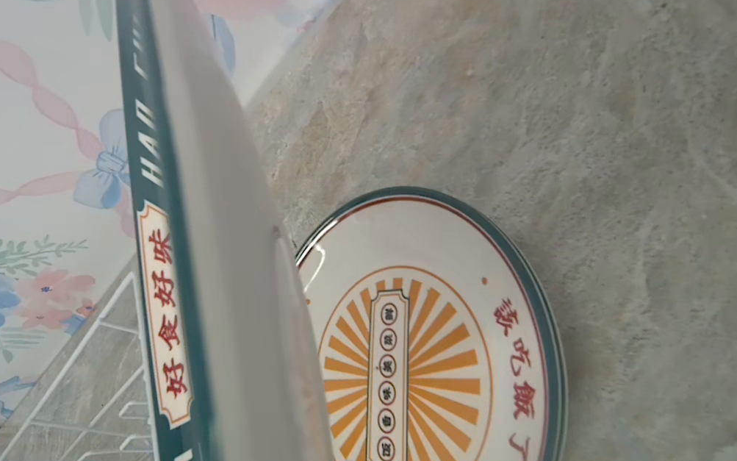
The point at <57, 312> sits 67 centimetres from the camera.
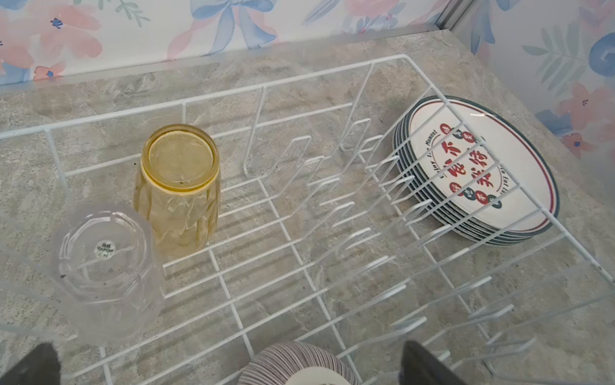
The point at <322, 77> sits 55 centimetres from the camera.
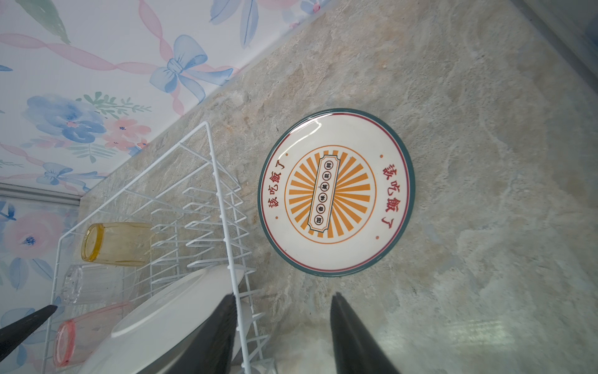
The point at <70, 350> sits 33 centimetres from the camera.
